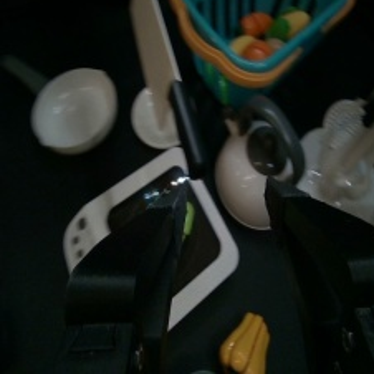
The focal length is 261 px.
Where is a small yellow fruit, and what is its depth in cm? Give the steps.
Position in the image: (245, 344)
Opposite edges: (225, 341), (266, 345)
Span in the image = √((266 - 225)² + (345 - 341)²) = 41 px
Physical span ≈ 4.9 cm
Distance = focal length · physical span / span in the image = 261 · 4.9 / 41 = 31.2 cm
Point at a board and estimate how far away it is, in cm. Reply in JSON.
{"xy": [96, 214], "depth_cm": 33.4}
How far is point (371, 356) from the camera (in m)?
0.062
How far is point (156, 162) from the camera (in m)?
0.376
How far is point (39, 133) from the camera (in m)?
0.372
